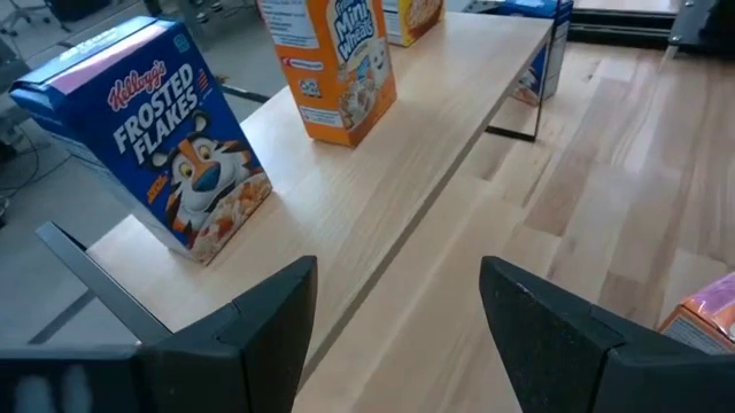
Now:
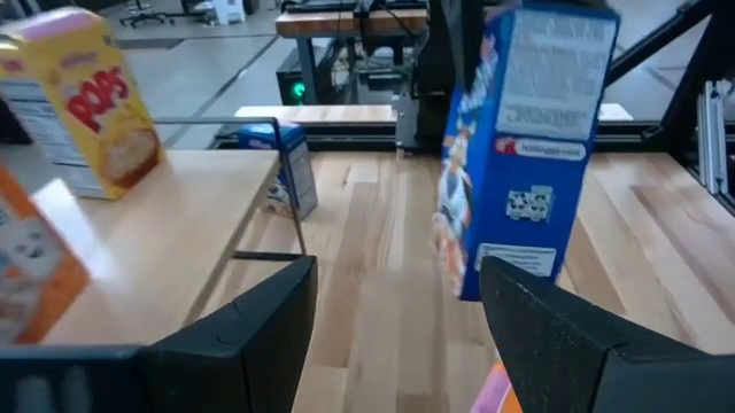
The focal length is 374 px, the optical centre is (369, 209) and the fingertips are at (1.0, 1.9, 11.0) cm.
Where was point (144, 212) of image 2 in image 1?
[420, 66]
